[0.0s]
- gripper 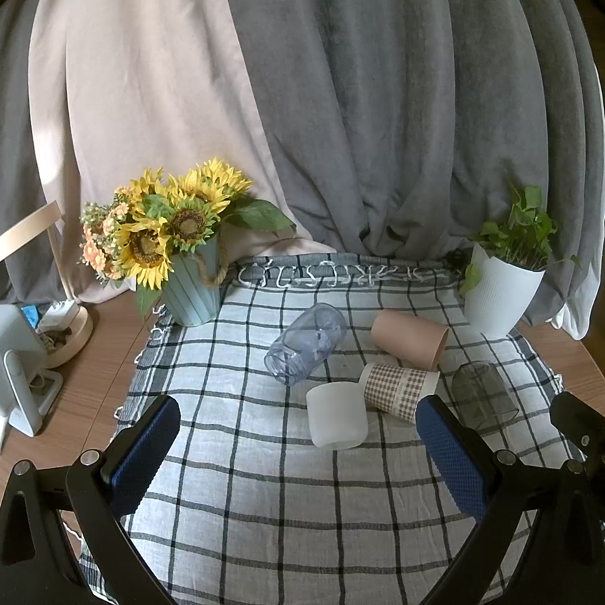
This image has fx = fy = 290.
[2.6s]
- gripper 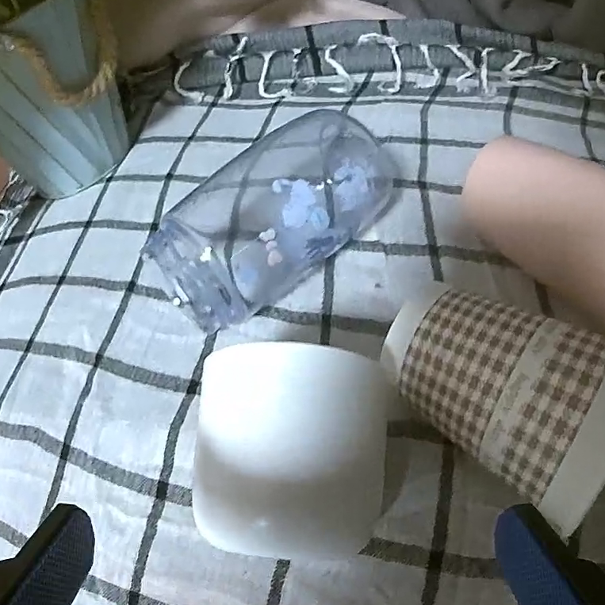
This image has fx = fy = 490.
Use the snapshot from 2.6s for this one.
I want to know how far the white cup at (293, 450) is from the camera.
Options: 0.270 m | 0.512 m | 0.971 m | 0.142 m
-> 0.142 m
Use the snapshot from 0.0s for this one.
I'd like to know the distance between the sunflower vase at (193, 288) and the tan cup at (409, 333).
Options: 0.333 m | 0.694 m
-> 0.333 m
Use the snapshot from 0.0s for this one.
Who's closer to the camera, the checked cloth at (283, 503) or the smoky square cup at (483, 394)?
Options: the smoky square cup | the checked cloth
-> the checked cloth
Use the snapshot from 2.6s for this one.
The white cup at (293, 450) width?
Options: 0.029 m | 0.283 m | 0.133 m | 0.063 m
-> 0.063 m
